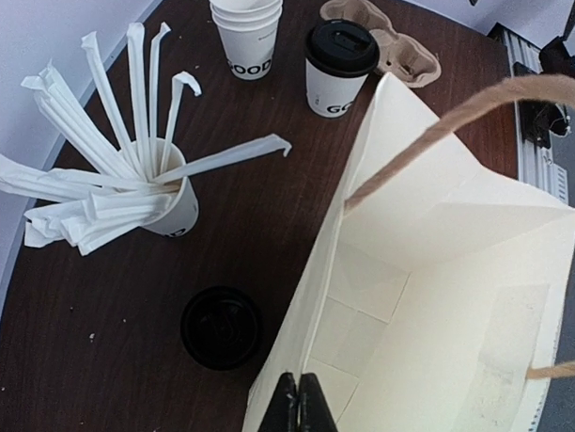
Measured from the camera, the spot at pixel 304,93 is 43.3 cm away.
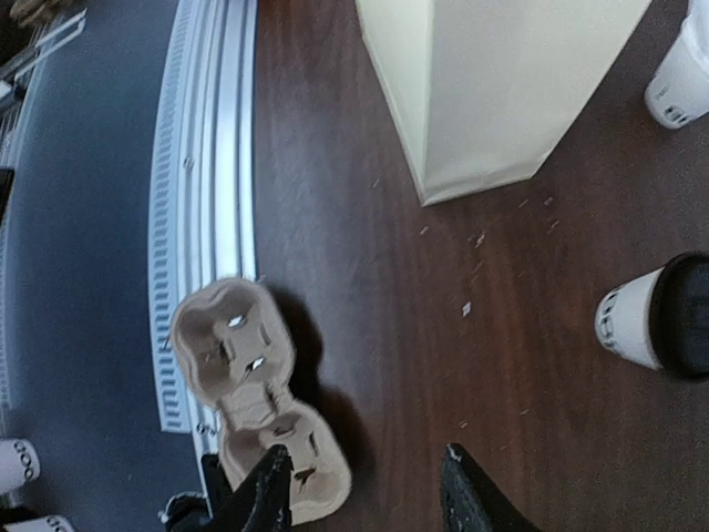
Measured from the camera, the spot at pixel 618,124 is 30.9 cm away.
